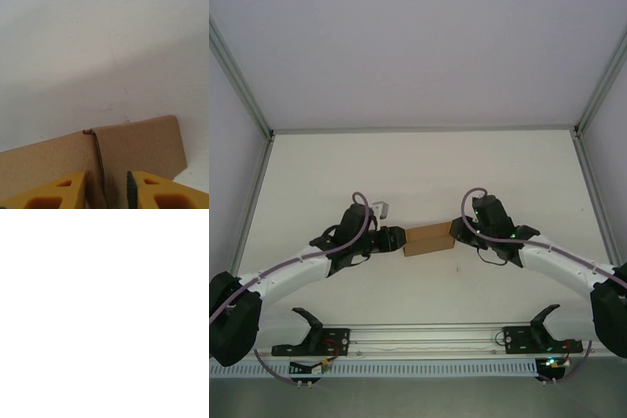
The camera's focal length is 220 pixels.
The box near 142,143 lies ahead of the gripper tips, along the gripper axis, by three centimetres.
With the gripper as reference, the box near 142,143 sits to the right.
